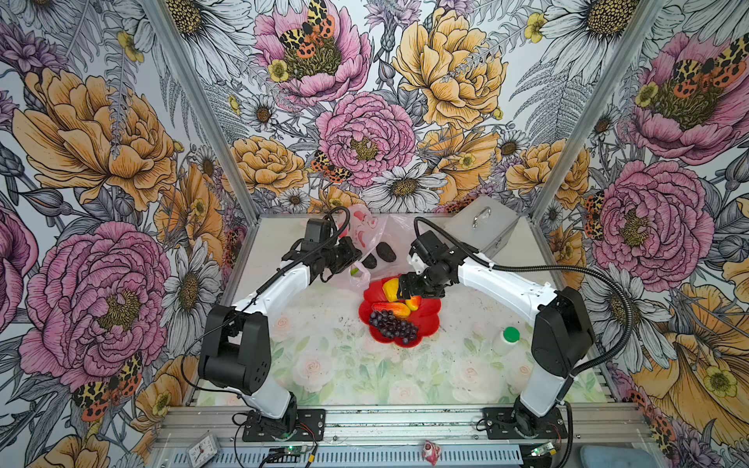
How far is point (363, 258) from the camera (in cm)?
90.8
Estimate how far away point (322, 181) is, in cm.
116.0
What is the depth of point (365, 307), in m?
0.93
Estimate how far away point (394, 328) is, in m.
0.88
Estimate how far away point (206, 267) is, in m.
0.96
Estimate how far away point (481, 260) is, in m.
0.59
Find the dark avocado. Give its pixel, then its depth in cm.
(383, 249), 108.5 cm
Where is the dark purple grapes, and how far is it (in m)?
(389, 325), 0.873 m
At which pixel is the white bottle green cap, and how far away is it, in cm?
(503, 344), 81.9 cm
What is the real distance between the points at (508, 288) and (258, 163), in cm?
96.7
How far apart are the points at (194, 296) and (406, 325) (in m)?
0.64
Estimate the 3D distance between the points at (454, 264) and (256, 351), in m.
0.40
